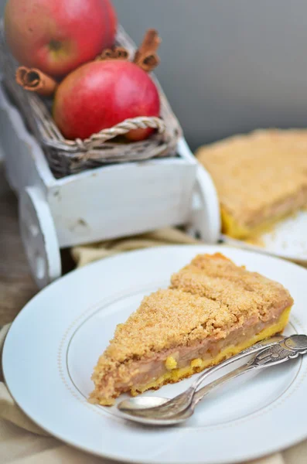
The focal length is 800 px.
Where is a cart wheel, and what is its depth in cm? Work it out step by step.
Location: (39, 237)
Endpoints: (28, 187), (49, 283)
Apparent size = sqrt((49 - 28)**2 + (283 - 187)**2) = 98 px
True size ~ 7.1 cm
Depth = focal length * true size / apparent size = 800 * 7.1 / 98 = 58.0 cm
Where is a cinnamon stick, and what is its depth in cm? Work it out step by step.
Location: (148, 51)
Endpoints: (144, 69), (153, 29)
Apparent size = sqrt((153 - 144)**2 + (69 - 29)**2) = 41 px
True size ~ 3.2 cm
Depth = focal length * true size / apparent size = 800 * 3.2 / 41 = 62.4 cm
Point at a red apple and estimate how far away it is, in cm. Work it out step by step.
Location: (104, 98)
Endpoints: (53, 108), (156, 88)
Apparent size = sqrt((156 - 53)**2 + (108 - 88)**2) = 105 px
True size ~ 7.6 cm
Depth = focal length * true size / apparent size = 800 * 7.6 / 105 = 57.9 cm
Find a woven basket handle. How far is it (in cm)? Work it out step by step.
Location: (124, 129)
Endpoints: (76, 141), (162, 120)
Apparent size = sqrt((162 - 76)**2 + (141 - 120)**2) = 89 px
True size ~ 6.2 cm
Depth = focal length * true size / apparent size = 800 * 6.2 / 89 = 55.7 cm
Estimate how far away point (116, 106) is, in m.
0.576
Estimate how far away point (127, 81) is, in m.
0.579
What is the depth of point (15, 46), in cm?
59.1
